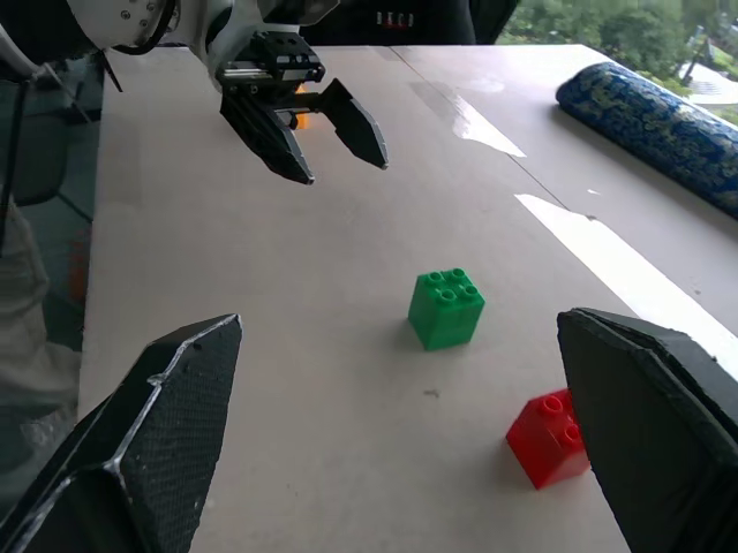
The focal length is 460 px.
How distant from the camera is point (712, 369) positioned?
0.067 metres

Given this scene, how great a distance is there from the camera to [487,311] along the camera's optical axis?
12.24 inches

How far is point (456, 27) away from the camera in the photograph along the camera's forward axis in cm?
77.6

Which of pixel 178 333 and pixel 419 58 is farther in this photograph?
pixel 419 58

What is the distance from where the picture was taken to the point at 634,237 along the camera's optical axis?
16.24 inches

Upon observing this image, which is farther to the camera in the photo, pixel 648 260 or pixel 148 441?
pixel 648 260

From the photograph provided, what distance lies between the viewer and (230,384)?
94 millimetres

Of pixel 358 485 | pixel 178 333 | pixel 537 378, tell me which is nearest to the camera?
pixel 178 333

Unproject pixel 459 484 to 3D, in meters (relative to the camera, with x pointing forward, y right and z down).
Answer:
(0.221, 0.047, 0.101)

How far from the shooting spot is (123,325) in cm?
26.9

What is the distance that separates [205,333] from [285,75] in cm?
24.8

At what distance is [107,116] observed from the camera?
1.464 feet

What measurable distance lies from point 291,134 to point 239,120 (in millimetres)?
38

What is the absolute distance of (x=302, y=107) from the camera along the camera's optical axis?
0.319 meters

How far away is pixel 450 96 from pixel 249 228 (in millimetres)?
383

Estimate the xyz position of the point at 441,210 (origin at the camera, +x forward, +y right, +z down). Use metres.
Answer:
(0.401, 0.068, -0.059)

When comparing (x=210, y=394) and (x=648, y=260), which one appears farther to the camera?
(x=648, y=260)

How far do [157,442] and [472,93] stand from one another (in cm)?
64.2

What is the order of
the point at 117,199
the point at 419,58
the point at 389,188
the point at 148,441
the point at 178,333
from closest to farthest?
the point at 148,441 < the point at 178,333 < the point at 117,199 < the point at 389,188 < the point at 419,58

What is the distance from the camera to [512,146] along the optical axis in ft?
1.691

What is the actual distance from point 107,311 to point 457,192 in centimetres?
30.3

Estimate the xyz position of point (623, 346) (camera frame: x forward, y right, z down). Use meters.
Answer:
(0.076, 0.044, 0.012)
